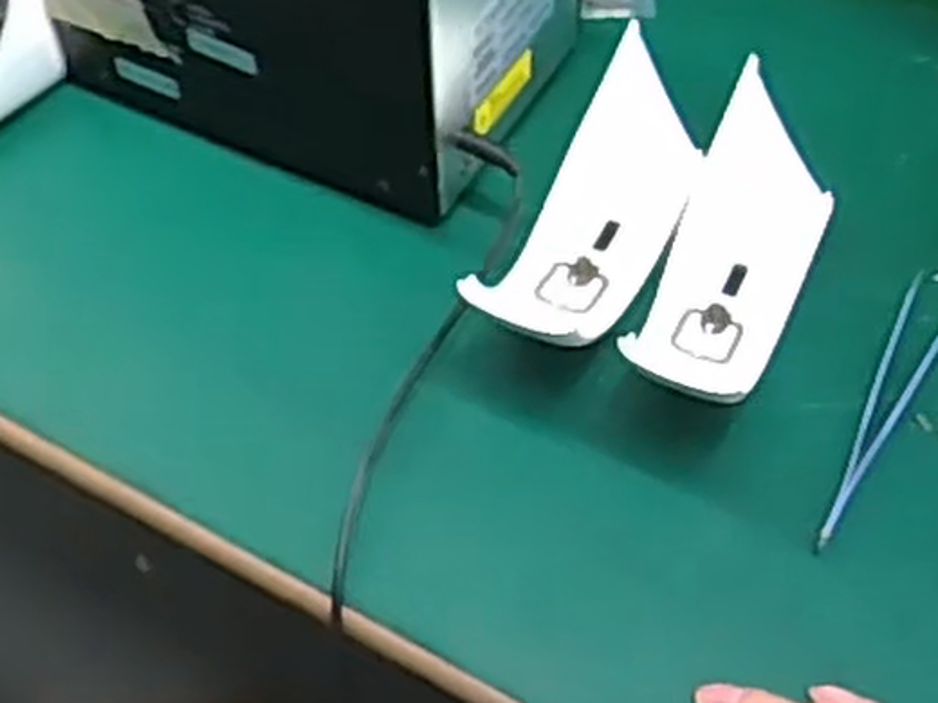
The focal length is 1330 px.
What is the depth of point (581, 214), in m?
0.499
